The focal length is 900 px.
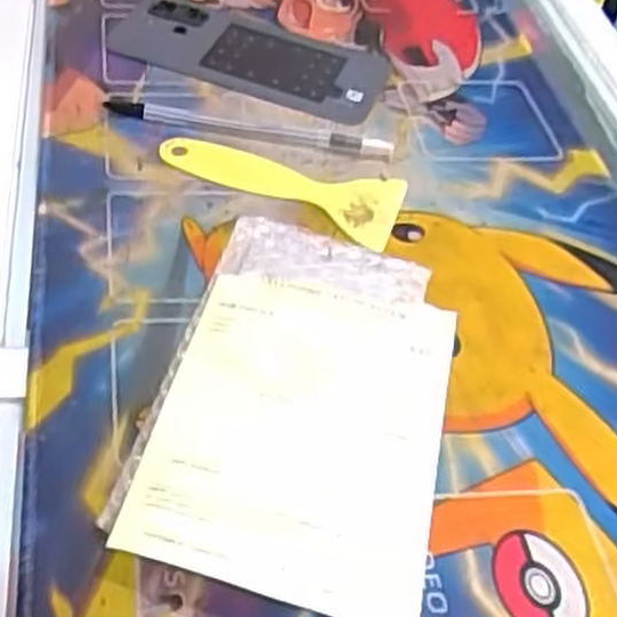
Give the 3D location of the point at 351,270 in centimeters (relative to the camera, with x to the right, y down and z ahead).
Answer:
(1.9, -1.7, 41.1)

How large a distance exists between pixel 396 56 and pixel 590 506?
1.006ft

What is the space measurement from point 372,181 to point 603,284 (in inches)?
4.74

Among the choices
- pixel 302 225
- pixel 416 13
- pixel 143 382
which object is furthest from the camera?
pixel 416 13

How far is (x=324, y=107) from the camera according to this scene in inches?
20.20

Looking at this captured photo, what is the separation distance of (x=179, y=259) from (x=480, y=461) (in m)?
0.160

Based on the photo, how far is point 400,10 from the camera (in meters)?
0.591

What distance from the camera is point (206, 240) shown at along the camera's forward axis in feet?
1.392

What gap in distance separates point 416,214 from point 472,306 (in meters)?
0.065

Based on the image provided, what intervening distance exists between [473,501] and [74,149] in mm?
262

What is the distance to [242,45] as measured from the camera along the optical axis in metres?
0.541

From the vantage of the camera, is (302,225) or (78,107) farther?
(78,107)

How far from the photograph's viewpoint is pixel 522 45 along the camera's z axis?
1.859ft

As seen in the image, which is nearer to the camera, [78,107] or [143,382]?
[143,382]

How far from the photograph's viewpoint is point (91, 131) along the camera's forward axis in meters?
0.467

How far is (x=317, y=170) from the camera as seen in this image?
0.479 metres

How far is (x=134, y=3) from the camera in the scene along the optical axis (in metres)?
0.563

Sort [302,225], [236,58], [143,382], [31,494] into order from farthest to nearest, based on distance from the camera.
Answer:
[236,58] → [302,225] → [143,382] → [31,494]

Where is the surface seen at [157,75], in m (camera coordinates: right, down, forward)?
(-0.087, -0.134, 0.509)

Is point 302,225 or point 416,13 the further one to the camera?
point 416,13

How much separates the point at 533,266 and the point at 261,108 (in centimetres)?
16.9

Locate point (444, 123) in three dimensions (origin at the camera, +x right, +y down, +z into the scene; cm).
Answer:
(7.5, -10.4, 51.5)

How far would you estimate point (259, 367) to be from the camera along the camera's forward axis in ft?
1.191
